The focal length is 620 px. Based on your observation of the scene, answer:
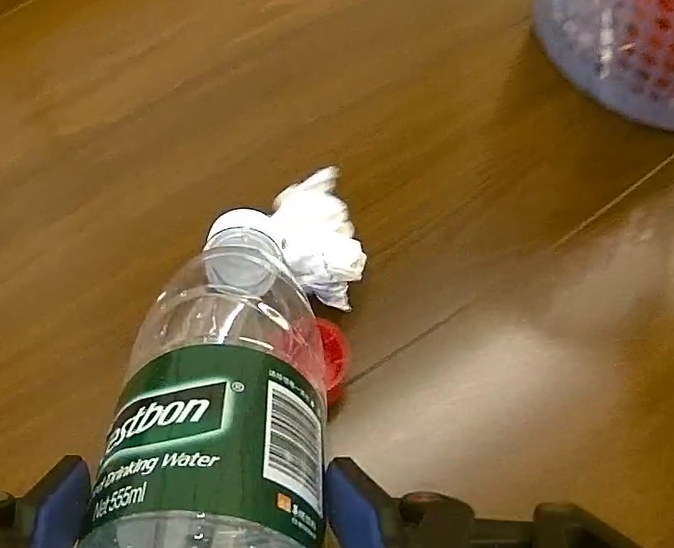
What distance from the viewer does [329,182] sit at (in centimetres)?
31.4

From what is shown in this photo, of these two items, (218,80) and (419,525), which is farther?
(218,80)

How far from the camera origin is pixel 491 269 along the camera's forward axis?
307 millimetres

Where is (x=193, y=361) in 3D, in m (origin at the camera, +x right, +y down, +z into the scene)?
(-0.035, 0.022, 0.149)

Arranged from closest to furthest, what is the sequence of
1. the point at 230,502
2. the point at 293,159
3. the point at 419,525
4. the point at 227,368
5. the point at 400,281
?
the point at 419,525 → the point at 230,502 → the point at 227,368 → the point at 400,281 → the point at 293,159

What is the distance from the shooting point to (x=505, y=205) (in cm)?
32.9

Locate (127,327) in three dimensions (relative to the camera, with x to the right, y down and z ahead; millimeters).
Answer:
(-104, 26, 292)

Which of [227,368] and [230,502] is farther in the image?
[227,368]

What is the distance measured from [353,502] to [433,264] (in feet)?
0.667

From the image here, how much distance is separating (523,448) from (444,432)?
0.038m

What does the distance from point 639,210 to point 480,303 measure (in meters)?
0.124

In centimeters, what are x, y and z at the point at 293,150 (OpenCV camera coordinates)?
(-2.4, -7.1, 34.9)

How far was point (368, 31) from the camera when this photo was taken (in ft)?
1.336

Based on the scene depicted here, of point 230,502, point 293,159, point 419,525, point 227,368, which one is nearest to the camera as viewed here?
point 419,525

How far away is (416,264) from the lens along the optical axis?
30.9 cm

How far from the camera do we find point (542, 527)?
89 millimetres

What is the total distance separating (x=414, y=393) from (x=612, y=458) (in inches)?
3.98

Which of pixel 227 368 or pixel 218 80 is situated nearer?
pixel 227 368

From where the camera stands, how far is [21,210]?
33.4 centimetres

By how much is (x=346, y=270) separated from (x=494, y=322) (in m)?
0.078

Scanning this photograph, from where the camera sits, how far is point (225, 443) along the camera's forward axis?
5.04 inches

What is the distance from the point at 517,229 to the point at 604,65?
122 millimetres

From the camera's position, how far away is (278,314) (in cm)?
17.9
